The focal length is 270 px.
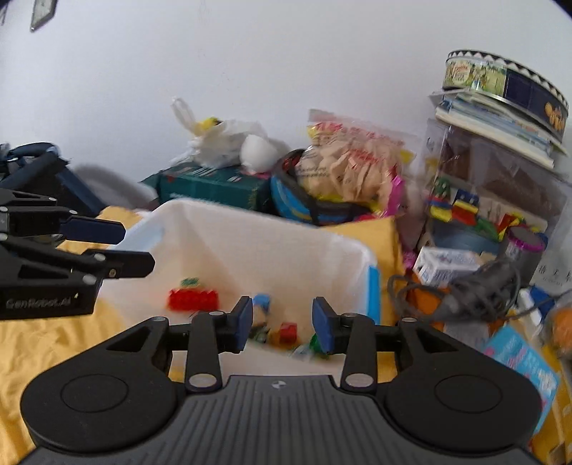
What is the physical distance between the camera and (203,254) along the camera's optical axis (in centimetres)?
35.7

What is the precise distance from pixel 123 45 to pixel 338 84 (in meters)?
0.689

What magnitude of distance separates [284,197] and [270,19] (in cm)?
45.4

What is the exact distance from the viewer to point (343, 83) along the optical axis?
53.3 centimetres

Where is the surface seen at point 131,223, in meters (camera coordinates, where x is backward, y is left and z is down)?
(-0.456, 0.295, -0.036)

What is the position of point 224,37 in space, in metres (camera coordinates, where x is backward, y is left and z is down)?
(-0.525, 0.153, -0.525)

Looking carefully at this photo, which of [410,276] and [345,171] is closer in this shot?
[410,276]

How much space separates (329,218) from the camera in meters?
0.510

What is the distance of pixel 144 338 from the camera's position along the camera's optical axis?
0.247ft

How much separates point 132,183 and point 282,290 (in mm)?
790

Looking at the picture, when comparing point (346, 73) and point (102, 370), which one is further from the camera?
point (346, 73)

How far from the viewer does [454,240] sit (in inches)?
15.01

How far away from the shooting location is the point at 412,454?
32mm

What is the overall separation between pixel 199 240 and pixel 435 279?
31.4cm

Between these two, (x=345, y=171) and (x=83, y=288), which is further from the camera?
(x=345, y=171)

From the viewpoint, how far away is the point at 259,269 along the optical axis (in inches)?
13.55

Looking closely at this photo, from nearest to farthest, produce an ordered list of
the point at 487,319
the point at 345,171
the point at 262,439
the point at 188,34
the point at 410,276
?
the point at 262,439 → the point at 487,319 → the point at 410,276 → the point at 345,171 → the point at 188,34

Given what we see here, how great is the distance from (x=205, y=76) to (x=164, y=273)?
55.5 cm

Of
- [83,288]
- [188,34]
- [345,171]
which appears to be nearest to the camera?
[83,288]

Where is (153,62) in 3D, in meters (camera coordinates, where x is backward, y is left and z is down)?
(-0.587, 0.386, -0.531)

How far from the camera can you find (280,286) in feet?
1.146

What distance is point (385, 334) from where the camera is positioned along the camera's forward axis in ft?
0.289

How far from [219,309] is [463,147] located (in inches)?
17.42
